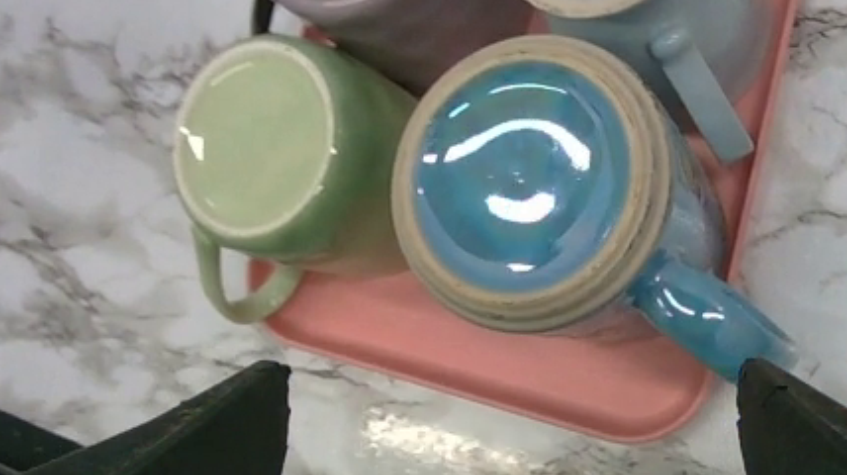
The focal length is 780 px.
Would the gripper come within 1 cm of the blue glazed mug at pixel <557, 212> if it went straight ahead?
a. No b. Yes
a
Please say whether the pale green mug at pixel <287, 125> appears left or right of the blue glazed mug at pixel <557, 212> in the photo.
a. left b. right
a
If the blue glazed mug at pixel <557, 212> is the reference, is the pink tray at pixel <640, 390> farther from the camera or closer?
a. farther b. closer
a
